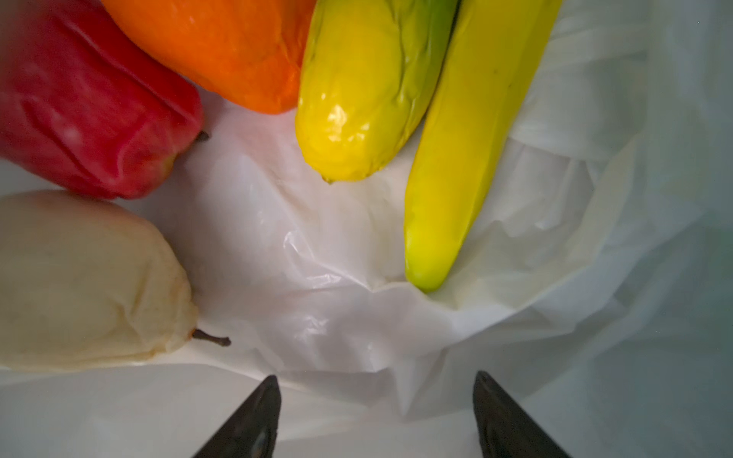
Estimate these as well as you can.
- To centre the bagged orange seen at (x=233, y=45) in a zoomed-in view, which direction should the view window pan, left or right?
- left
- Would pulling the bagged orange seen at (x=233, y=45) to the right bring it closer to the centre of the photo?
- yes
